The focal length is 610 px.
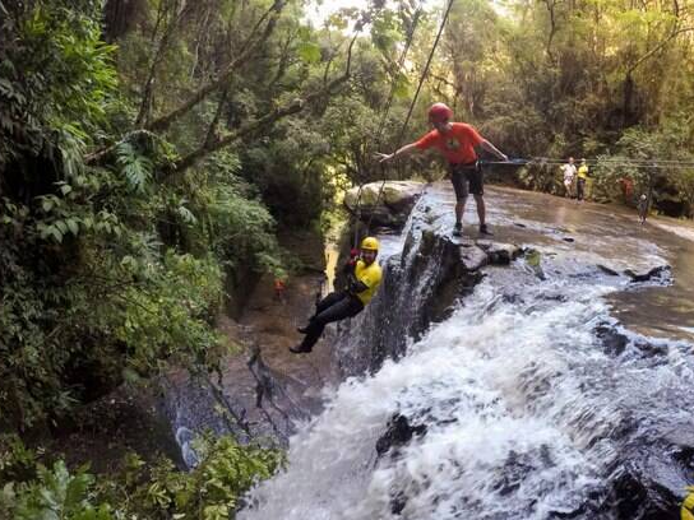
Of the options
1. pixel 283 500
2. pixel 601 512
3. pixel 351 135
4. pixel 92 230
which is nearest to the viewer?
pixel 601 512

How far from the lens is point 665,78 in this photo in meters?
16.7

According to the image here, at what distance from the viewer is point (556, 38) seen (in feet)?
61.8

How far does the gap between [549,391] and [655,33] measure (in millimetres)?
15004

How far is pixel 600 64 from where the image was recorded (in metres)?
18.2

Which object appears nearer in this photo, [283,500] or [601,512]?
[601,512]

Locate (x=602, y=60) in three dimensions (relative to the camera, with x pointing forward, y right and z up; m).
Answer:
(18.06, 7.60, 5.93)

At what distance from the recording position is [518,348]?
19.5 feet

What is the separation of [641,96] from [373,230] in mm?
8717

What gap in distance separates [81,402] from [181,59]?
194 inches

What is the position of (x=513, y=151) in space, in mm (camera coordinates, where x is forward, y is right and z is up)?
(20026, 5468, 3580)

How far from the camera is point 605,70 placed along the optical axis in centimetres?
1802

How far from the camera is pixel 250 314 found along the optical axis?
14.5 meters

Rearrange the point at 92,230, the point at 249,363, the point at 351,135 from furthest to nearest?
the point at 351,135
the point at 249,363
the point at 92,230

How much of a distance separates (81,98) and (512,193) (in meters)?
13.5

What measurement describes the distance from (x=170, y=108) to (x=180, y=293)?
134 inches

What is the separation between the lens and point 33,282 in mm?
5195

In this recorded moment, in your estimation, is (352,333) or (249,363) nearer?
(249,363)

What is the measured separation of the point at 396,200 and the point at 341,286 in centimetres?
281

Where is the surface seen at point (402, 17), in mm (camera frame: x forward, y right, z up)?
(4762, 432, 1891)

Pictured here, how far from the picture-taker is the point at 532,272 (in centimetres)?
766

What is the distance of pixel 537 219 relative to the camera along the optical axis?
11.5m

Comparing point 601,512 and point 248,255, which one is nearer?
point 601,512
